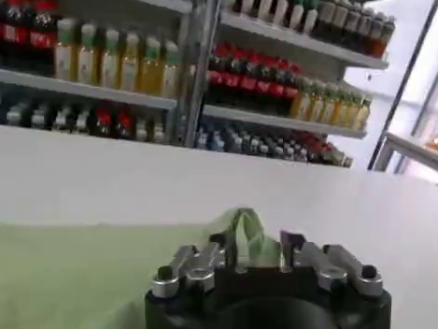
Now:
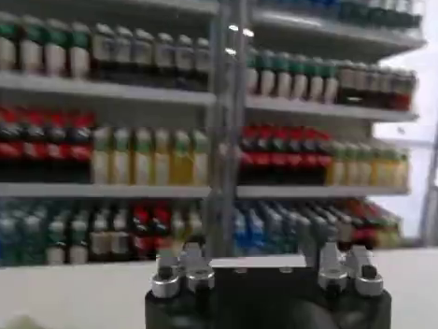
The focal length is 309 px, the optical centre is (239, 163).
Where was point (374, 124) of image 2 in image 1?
[346, 67]
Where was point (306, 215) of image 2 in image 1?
[267, 144]
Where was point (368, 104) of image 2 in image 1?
[344, 44]
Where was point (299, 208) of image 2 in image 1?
[261, 137]
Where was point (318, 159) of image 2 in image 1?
[287, 90]
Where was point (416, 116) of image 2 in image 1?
[387, 66]
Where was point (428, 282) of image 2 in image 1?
[353, 189]
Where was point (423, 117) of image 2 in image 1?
[391, 69]
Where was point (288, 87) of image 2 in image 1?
[268, 10]
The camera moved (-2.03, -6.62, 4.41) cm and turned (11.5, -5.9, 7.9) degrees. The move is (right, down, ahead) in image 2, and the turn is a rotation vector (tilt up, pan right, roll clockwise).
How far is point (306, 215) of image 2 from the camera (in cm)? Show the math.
In image 1: (267, 144)
Lens distortion: small
Corrected for the turn = (267, 144) rotated by (-11.5, 5.9, -7.9) degrees = (301, 200)
Parallax in y = 200 - 215 = -15 px
Pixels from centre = 200 - 163 = 37 px
Depth = (focal length * move down - pixels from centre * move ahead) / parallax = (309 * (-6.62) - 37 * 4.41) / (-15) = (-2045.58 - 163.17) / (-15) = -2208.75 / (-15) = 147.2 cm
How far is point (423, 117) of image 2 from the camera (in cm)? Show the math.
In image 1: (391, 69)
Lens distortion: small
Corrected for the turn = (391, 69) rotated by (-11.5, 5.9, -7.9) degrees = (414, 108)
Parallax in x = 414 - 423 = -9 px, too small to triangulate
Depth by eye ~ 221.6 cm
